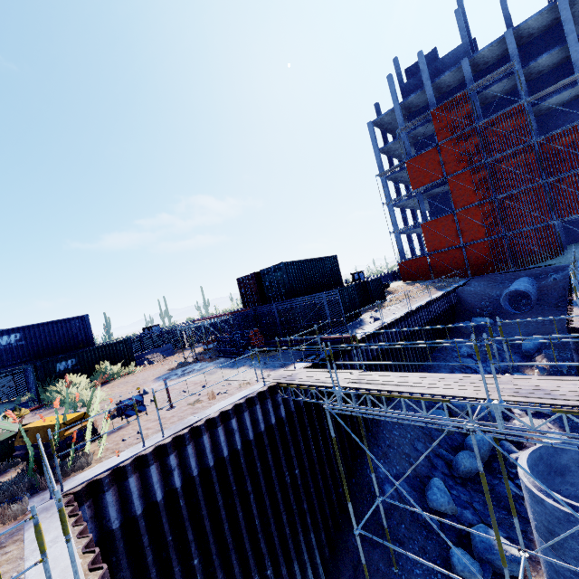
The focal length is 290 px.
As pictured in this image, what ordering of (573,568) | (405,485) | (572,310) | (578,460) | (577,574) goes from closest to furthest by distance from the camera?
(573,568) < (577,574) < (578,460) < (572,310) < (405,485)

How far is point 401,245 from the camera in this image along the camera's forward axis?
40.2m

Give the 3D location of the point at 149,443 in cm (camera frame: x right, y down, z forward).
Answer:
(-382, 421, 791)

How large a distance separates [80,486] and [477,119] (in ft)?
141

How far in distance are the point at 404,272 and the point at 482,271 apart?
874 cm

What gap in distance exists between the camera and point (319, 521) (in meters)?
10.9

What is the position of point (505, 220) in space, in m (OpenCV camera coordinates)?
(22.58, -7.24, 30.30)

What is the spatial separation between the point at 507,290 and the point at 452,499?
17.7m

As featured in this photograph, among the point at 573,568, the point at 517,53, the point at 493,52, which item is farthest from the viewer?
the point at 493,52

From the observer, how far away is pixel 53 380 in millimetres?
19312

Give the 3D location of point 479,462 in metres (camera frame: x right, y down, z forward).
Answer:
(4.05, 3.69, 6.16)

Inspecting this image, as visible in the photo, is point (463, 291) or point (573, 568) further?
point (463, 291)

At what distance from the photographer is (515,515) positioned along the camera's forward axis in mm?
7195

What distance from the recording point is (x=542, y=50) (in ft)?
101

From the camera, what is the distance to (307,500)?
35.5 ft

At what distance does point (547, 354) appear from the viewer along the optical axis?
57.4 ft

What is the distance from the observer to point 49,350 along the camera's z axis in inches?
798

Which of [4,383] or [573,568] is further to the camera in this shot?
[4,383]

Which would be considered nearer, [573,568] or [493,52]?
[573,568]

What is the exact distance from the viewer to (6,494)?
6.62 m

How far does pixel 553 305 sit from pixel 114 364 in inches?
1325

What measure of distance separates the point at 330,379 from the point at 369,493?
6.63 meters

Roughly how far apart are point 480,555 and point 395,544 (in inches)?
108
